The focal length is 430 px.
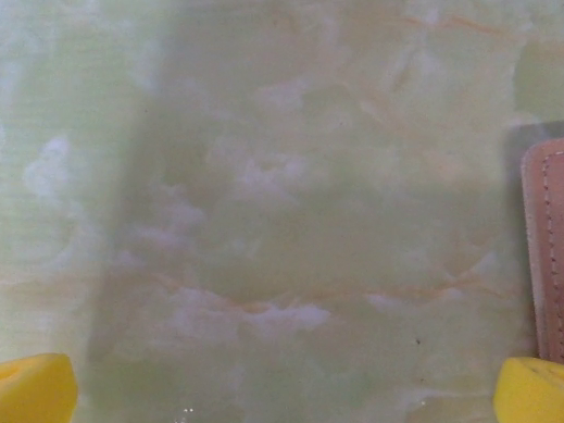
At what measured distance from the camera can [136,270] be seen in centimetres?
9.6

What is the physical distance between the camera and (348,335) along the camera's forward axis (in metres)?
0.094

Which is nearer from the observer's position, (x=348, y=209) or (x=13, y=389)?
(x=13, y=389)

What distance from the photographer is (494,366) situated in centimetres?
9.3

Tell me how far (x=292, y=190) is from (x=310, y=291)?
0.074 ft

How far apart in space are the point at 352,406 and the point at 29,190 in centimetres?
8.8

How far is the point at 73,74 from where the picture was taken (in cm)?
9.6

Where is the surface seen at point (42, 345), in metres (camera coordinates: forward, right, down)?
(0.097, -0.055, 0.031)

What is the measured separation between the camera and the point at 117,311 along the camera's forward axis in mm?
96

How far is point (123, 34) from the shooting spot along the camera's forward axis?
9.6cm

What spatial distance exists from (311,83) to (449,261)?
1.95 inches

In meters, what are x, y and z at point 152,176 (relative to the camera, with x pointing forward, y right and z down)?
(0.096, -0.029, -0.008)

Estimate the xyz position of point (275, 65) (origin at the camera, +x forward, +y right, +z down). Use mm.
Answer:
(95, -1, -32)

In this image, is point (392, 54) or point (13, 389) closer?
point (13, 389)

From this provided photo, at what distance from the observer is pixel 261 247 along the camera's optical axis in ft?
0.311

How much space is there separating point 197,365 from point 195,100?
6.0 cm

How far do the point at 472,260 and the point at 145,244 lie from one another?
0.238ft

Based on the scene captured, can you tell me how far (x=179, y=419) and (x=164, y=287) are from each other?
1.19 inches

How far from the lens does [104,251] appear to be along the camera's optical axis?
0.096 metres

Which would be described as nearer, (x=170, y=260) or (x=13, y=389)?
(x=13, y=389)

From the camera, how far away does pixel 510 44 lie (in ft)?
0.304
